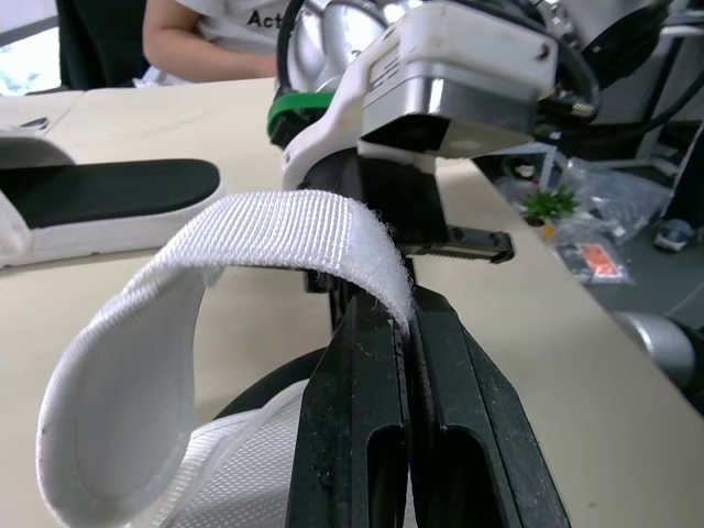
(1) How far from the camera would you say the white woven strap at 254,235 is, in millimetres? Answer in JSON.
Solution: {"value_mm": 73}
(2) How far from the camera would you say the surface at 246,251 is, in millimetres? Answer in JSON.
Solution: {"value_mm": 70}
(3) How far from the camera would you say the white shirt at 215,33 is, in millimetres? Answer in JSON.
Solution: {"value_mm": 829}
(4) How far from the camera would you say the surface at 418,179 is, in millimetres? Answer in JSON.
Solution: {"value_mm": 157}
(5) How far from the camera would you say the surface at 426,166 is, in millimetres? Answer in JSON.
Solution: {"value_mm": 160}
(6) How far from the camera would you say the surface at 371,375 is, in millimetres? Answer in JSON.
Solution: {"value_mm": 64}
